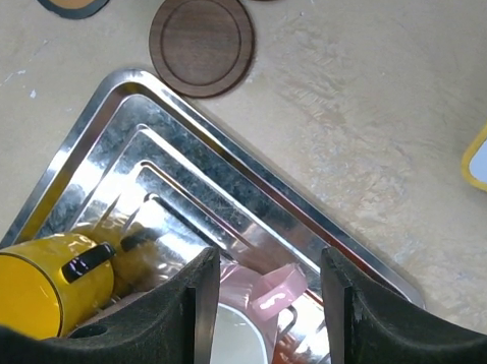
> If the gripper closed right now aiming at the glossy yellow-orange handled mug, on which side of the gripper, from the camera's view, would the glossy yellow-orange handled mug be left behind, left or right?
Left.
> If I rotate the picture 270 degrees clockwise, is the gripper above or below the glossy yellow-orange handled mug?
Above.
